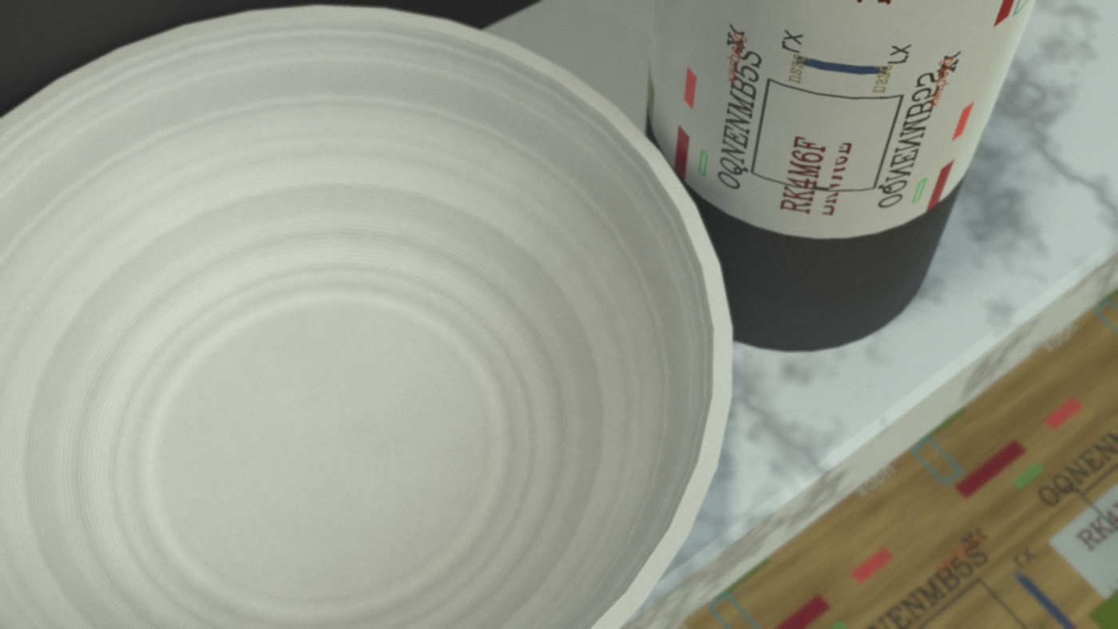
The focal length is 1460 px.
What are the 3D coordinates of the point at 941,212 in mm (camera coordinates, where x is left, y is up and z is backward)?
(-68, 18, -260)

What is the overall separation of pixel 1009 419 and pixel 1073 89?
30.53 inches

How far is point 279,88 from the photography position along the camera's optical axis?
27.8cm

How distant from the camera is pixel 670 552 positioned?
21.7 centimetres

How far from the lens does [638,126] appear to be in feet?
1.027

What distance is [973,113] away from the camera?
0.765 feet

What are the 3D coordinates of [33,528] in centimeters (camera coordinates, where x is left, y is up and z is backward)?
(9.0, -3.6, -25.0)

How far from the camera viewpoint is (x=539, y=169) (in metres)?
0.273

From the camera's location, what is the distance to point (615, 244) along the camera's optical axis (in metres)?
0.264

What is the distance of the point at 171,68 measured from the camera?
270 mm

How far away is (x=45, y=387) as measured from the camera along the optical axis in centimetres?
26.5

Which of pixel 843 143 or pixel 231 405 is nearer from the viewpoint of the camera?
pixel 843 143

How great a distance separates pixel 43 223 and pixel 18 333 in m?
0.021

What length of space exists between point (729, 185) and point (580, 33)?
9.3 centimetres

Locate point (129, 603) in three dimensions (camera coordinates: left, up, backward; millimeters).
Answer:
(73, -49, -249)

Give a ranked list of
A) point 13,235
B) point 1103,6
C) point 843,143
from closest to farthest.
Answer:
1. point 843,143
2. point 13,235
3. point 1103,6

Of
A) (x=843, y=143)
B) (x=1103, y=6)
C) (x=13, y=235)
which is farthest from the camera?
(x=1103, y=6)

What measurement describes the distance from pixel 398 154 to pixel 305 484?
0.066 meters

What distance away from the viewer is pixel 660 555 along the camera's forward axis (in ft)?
0.710

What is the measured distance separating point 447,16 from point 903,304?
11.5 centimetres

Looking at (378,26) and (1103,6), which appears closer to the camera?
(378,26)

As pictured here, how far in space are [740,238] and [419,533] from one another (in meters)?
0.077

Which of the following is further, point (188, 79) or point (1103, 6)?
point (1103, 6)
